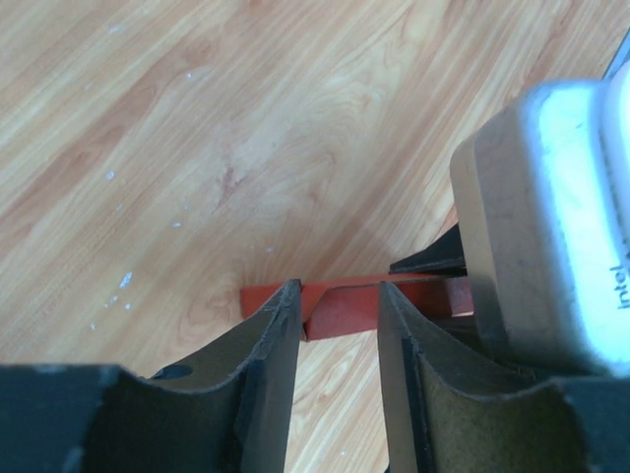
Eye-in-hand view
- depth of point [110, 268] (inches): 8.7
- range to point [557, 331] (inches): 2.0
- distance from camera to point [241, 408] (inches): 2.6
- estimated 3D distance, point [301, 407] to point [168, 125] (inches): 7.2
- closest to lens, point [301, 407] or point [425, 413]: point [425, 413]
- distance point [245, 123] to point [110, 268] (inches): 4.2
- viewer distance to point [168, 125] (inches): 9.2
